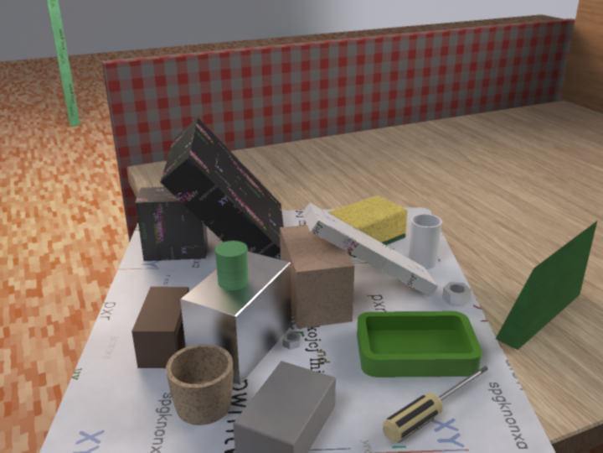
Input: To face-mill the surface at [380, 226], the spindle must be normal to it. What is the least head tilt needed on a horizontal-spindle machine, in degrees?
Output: 1°
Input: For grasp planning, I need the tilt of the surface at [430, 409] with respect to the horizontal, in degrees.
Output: 53°
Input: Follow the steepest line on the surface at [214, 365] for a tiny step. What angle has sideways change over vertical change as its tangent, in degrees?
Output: 4°
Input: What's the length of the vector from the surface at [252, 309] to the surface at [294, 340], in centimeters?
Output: 7.2 centimetres
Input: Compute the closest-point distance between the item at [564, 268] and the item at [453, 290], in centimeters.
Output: 5.2 centimetres
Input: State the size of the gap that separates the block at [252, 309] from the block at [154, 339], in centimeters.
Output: 0.8 centimetres
